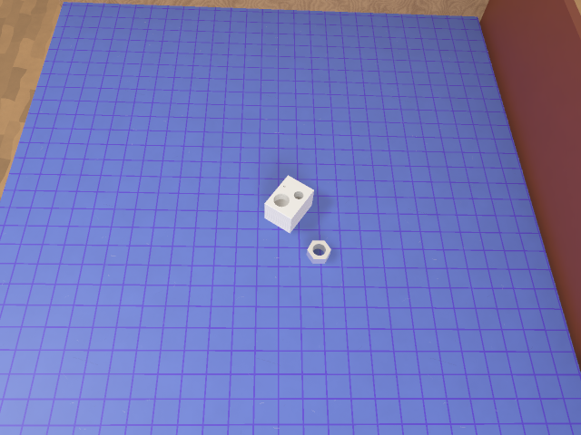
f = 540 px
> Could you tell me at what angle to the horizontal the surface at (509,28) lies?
90 deg
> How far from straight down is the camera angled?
31 deg
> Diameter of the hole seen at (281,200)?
0.030 m
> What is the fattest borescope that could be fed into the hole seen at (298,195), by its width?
0.018 m
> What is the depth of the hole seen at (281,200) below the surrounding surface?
0.020 m
